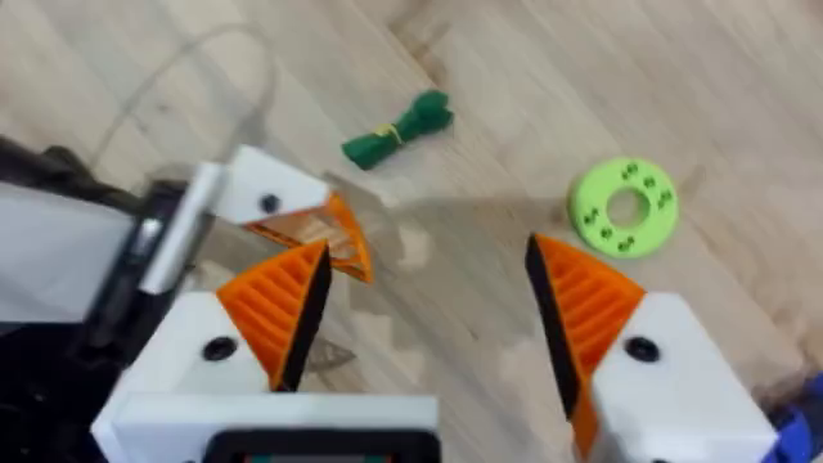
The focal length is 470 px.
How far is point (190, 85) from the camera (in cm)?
42.5
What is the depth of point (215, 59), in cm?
42.4
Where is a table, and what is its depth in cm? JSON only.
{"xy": [539, 64], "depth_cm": 42.3}
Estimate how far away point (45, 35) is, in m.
0.422
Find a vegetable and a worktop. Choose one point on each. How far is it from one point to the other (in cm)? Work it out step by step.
Vegetable: pixel (399, 130), depth ≈ 40.3 cm
Worktop: pixel (720, 116), depth ≈ 42.4 cm
Difference across the image ≈ 29.0 cm
Depth difference = 42.4 - 40.3 = 2.1 cm
Distance = sqrt(difference across the image^2 + depth difference^2) = sqrt(29.0^2 + 2.1^2) = 29.1 cm
